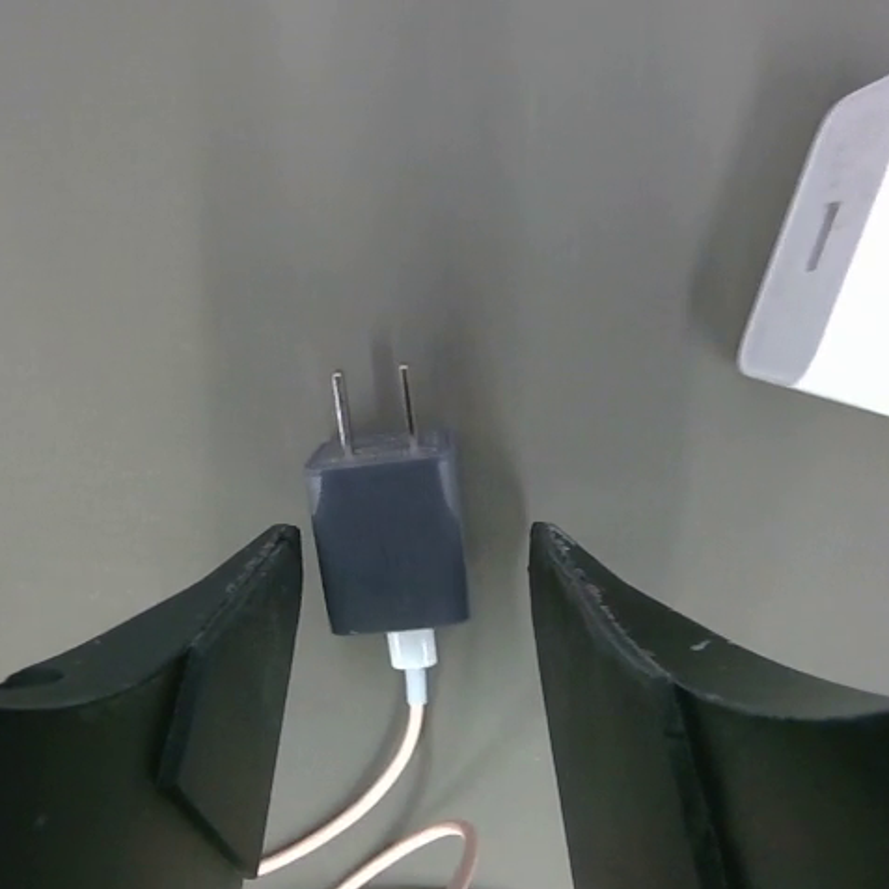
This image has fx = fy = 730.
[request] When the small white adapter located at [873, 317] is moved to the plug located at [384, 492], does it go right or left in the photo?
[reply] left
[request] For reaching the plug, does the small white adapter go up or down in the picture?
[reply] down
